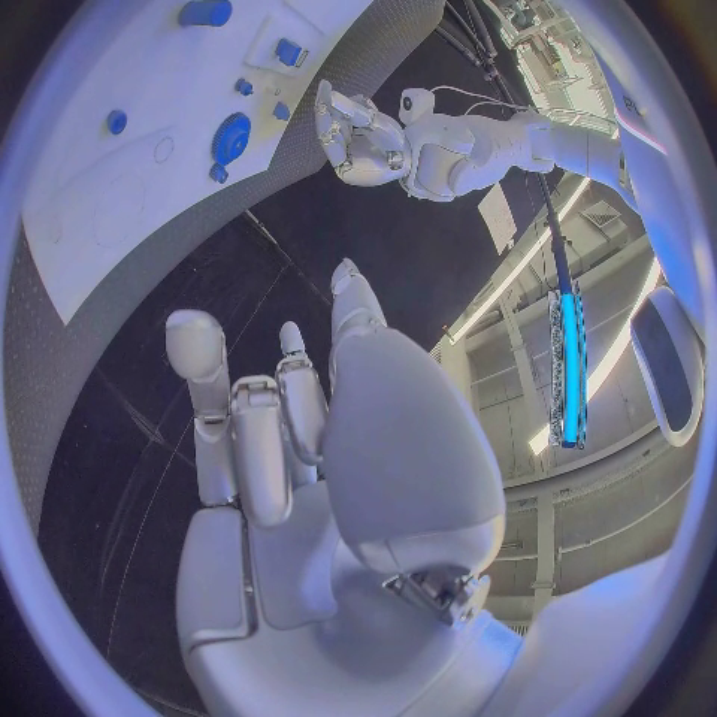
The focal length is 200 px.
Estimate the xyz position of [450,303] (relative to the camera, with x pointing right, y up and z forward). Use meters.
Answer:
(0.614, 0.269, 1.156)

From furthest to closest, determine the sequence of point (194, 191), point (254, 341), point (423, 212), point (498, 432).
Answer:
point (498, 432) > point (423, 212) > point (254, 341) > point (194, 191)

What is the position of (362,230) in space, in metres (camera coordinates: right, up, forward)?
(0.052, 0.521, 0.954)

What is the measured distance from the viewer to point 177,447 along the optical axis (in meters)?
0.52

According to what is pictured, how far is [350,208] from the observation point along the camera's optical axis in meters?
0.90

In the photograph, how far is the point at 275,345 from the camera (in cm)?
82.4

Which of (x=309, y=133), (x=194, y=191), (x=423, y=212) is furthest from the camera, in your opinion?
(x=423, y=212)

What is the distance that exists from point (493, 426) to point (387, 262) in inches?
106.37

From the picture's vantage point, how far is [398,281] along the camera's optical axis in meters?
1.08

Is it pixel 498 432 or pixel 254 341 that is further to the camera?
pixel 498 432

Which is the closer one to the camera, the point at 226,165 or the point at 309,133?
the point at 226,165

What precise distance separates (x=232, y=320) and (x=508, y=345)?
132.40 inches

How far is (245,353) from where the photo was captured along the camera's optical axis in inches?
29.21

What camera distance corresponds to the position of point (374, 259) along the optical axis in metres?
1.02

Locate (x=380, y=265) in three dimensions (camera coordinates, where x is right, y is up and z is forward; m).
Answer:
(0.151, 0.400, 1.036)

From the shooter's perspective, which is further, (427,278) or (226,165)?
(427,278)

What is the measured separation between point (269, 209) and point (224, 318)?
480 millimetres

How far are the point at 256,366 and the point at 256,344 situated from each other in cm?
7.5

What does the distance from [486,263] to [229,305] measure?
1416 mm

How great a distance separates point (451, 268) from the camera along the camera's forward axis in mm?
1065

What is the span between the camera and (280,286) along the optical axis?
0.87 m

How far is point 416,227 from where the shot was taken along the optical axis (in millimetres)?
966

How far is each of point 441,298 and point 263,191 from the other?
1.06 metres
